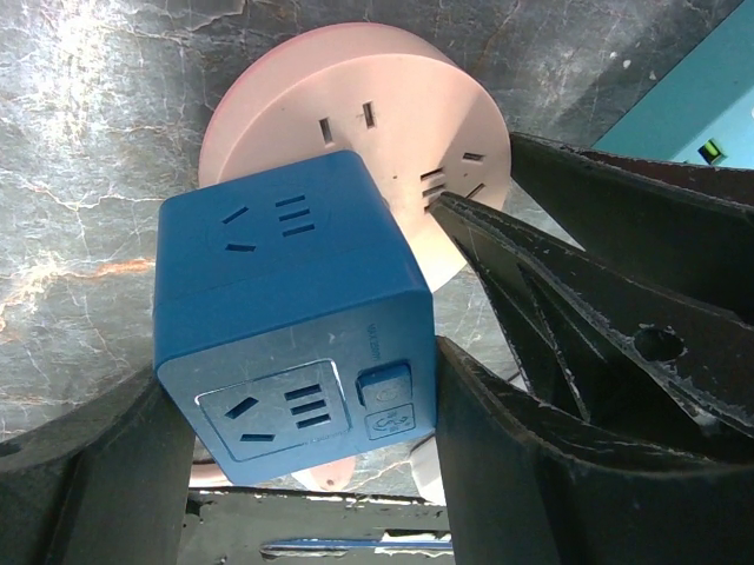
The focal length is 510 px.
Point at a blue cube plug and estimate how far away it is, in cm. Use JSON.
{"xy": [292, 303], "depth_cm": 10.3}
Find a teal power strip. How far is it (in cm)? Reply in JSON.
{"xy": [726, 112], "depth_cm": 16.4}
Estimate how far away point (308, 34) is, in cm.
14.7
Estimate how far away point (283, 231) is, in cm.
11.9
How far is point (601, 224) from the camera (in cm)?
15.2
